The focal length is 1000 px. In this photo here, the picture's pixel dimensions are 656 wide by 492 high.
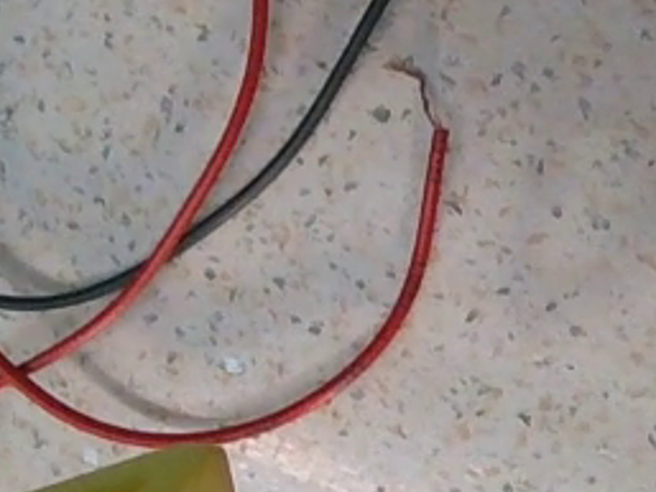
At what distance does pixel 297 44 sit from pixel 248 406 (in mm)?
77

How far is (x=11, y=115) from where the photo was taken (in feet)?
0.799

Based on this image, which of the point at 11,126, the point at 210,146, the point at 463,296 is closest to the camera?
the point at 463,296

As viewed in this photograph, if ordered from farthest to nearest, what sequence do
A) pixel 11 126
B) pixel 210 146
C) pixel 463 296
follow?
pixel 11 126, pixel 210 146, pixel 463 296

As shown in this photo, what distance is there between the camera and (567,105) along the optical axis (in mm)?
188

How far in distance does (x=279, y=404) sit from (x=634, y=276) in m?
0.079

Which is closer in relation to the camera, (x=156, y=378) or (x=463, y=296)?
(x=463, y=296)

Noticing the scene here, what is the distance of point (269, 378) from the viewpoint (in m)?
0.218

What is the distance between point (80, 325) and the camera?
0.238 m

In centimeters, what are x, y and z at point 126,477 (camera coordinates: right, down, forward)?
(-1.6, 1.9, 9.1)

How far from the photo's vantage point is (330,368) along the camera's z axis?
0.695 ft

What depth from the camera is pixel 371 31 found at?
7.94 inches

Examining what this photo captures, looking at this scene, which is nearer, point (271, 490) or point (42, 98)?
point (271, 490)

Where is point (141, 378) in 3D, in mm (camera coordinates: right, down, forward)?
(-39, 28, 231)

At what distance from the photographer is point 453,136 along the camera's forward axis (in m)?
0.198

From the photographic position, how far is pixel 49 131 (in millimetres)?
239

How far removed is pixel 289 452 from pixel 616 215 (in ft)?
0.275

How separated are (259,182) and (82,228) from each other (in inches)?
1.82

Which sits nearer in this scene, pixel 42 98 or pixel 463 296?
pixel 463 296

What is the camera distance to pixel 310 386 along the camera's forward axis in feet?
0.702

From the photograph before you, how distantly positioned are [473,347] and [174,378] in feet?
0.222

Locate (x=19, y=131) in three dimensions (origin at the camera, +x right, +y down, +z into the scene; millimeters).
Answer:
(-70, -27, 243)

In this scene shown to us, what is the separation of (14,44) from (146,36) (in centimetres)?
3.6
